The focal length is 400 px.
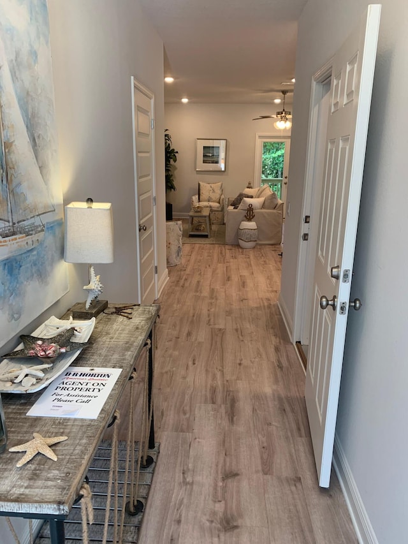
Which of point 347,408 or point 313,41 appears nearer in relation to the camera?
point 347,408

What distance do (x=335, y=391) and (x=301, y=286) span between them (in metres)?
1.54

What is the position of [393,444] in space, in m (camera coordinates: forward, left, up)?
(1.34, -0.63, -0.58)

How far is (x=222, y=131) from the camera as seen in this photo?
30.7ft

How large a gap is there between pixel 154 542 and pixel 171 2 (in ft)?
11.6

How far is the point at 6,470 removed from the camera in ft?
3.04

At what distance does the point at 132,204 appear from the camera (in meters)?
3.14

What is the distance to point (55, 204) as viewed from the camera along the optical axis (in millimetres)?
1702

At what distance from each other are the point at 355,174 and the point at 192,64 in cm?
439

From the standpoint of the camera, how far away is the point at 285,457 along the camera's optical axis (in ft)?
6.68

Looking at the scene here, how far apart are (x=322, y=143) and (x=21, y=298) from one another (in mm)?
2305

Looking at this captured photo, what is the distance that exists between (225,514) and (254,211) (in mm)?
5741

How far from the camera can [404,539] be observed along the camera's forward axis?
1222 mm

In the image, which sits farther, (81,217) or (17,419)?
(81,217)

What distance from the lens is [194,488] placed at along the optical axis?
1.84 m

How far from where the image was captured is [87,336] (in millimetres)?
1541

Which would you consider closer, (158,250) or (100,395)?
(100,395)

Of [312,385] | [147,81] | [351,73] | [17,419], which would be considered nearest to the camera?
[17,419]

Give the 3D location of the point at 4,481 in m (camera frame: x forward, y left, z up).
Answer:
(0.89, 0.45, -0.47)

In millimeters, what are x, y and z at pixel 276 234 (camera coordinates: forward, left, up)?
(7160, -1305, 672)

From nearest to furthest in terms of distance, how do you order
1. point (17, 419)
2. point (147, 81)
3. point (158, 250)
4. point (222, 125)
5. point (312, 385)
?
point (17, 419) < point (312, 385) < point (147, 81) < point (158, 250) < point (222, 125)

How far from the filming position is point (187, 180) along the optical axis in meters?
9.67

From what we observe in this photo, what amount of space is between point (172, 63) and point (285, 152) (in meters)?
5.05
